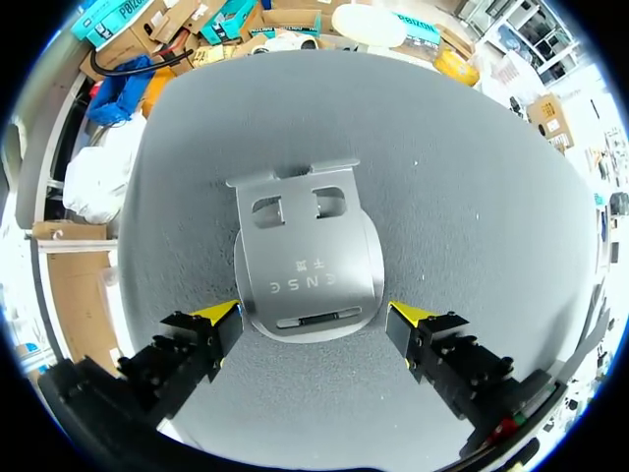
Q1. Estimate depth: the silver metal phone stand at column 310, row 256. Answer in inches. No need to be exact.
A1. 4 in

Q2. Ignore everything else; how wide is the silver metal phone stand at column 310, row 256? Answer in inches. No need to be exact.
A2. 3 in

